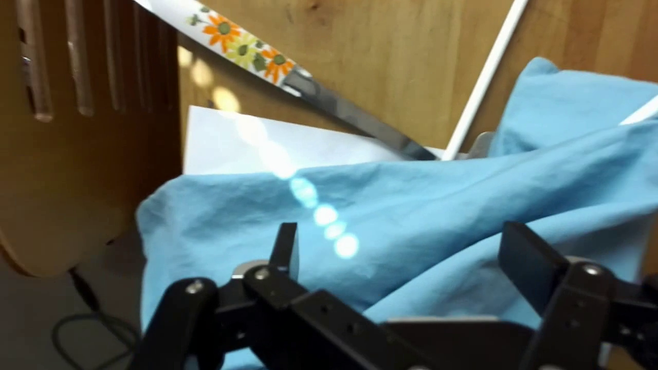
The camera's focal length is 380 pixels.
> Distance of the white sheet near (308, 149) from the lens?
A. 82.2 cm B. 15.4 cm C. 47.0 cm D. 26.9 cm
D
> Which one is more distant from the lens: the spot at (497, 75) or the blue cloth near (437, 201)?
A. the spot at (497, 75) B. the blue cloth near (437, 201)
A
> Of the flower-handled utensil near (303, 82) and the spot at (50, 287), which one is farther from the camera?
A. the spot at (50, 287) B. the flower-handled utensil near (303, 82)
A
